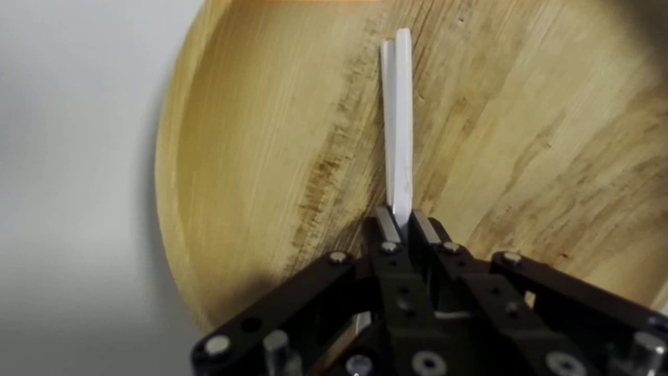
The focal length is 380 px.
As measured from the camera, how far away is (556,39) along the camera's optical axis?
0.559 ft

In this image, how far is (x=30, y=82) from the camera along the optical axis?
0.542 feet

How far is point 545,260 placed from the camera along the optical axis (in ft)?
0.67

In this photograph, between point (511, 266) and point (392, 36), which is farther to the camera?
point (392, 36)

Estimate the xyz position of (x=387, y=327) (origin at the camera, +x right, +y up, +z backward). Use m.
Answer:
(0.012, -0.032, -0.088)

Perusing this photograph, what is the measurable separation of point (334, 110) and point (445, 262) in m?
0.08

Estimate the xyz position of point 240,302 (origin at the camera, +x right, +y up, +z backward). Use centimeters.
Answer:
(-4.5, -5.2, -18.0)

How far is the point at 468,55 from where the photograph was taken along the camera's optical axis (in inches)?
6.78

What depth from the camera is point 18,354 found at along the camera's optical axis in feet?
0.65

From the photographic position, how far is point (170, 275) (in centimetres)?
20.6

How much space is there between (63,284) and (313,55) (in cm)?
16.8

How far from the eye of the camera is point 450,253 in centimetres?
12.8

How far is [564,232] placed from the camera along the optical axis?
0.660 ft

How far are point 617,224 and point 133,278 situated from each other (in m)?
0.25

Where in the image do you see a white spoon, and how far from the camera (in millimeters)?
(402, 125), 165 millimeters

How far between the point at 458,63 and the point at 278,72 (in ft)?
0.27

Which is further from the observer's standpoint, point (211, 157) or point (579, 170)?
point (579, 170)

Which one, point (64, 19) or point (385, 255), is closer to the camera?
point (385, 255)
